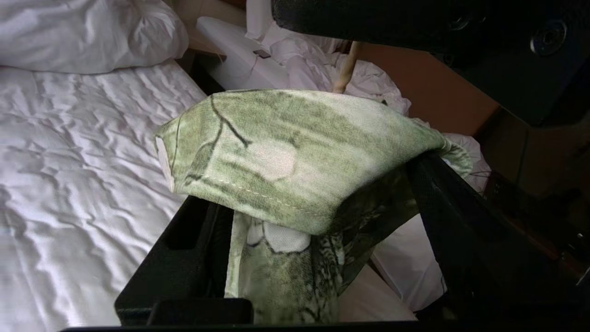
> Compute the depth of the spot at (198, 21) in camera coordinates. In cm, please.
189.7 centimetres
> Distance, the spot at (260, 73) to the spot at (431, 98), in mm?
1349 millimetres
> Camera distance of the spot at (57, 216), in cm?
45.5 centimetres
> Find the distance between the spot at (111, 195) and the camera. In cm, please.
52.5 centimetres
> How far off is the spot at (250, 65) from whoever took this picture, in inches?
64.1 inches
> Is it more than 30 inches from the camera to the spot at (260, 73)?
yes
